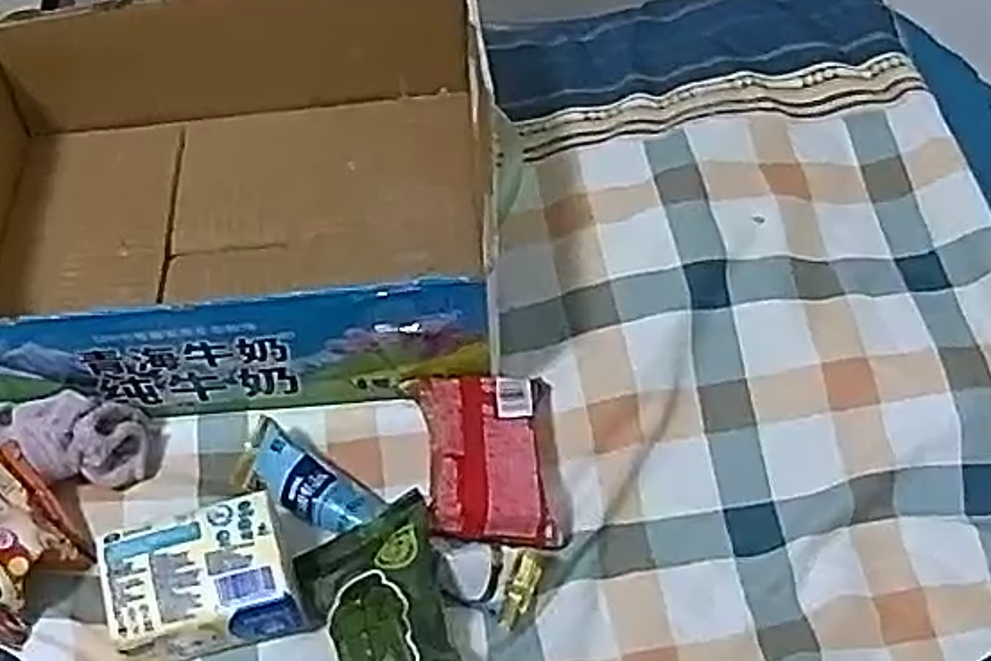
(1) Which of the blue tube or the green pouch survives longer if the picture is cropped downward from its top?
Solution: the green pouch
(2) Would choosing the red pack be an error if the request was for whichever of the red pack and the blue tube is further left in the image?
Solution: yes
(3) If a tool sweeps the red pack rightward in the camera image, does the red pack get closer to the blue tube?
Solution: no
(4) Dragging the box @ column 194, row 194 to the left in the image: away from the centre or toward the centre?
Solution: away from the centre
